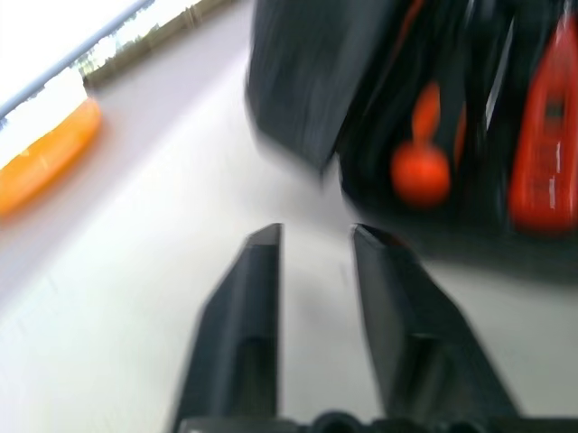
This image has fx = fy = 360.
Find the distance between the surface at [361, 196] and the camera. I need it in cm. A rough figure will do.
The depth is 14 cm.
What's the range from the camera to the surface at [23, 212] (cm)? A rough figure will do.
35 cm or so.
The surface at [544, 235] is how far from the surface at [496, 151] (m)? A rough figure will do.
It comes to 0.03 m.
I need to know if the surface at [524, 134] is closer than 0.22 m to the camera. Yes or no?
Yes
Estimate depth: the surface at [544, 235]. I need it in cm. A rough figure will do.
11 cm or so.
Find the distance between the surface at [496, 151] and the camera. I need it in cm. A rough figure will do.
12 cm.
